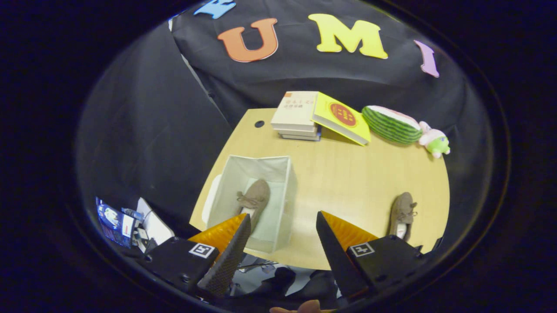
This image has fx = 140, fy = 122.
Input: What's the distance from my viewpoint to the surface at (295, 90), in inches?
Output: Somewhere near 28.2 inches.
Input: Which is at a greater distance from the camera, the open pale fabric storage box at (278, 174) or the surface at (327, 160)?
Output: That would be the surface at (327, 160).
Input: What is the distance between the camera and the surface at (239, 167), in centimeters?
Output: Looks like 45.5 centimeters.
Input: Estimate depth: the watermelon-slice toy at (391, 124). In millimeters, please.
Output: It's roughly 423 millimeters from the lens.
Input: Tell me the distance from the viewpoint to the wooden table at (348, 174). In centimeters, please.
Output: Around 47.6 centimeters.
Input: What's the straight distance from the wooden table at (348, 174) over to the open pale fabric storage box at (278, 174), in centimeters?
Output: It comes to 25.1 centimeters.
